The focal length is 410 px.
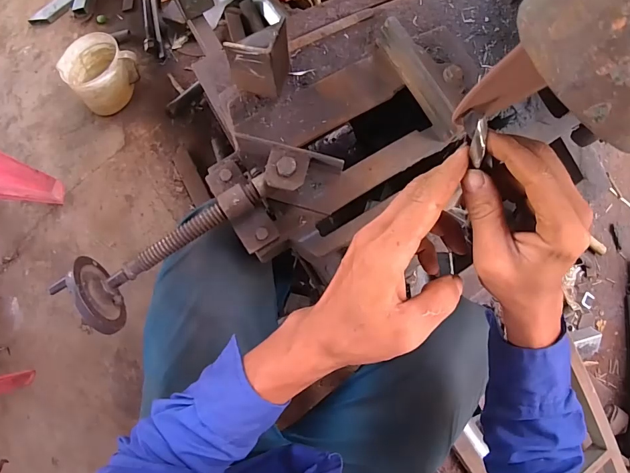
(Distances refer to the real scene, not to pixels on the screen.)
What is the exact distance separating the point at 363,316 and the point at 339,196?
0.821ft

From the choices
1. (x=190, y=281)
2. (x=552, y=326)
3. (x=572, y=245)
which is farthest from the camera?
(x=190, y=281)

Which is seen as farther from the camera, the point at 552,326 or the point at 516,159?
the point at 552,326

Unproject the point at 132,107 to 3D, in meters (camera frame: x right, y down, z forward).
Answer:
(-0.425, -0.293, 0.848)

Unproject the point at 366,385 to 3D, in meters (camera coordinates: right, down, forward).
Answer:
(0.062, 0.189, 0.494)

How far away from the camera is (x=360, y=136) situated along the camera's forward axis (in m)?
0.648

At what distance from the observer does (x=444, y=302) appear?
0.241 meters

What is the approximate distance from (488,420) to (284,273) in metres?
0.340

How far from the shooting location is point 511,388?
29.0 centimetres

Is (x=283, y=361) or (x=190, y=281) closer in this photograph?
(x=283, y=361)

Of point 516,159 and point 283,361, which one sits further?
point 283,361

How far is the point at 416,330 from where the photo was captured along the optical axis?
237 millimetres

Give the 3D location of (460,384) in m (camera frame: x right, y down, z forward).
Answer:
(0.173, 0.180, 0.453)

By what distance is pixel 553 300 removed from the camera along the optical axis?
0.258 meters

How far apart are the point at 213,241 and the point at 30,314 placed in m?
0.667

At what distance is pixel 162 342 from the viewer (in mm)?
468

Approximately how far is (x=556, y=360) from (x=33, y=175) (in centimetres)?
93.6

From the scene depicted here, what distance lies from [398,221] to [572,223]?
103mm

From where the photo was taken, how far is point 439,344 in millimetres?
455

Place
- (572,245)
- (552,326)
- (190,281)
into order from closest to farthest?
(572,245)
(552,326)
(190,281)

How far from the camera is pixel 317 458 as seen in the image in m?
0.378

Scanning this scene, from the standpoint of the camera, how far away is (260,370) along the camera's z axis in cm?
29.5

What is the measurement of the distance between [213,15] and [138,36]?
0.629ft
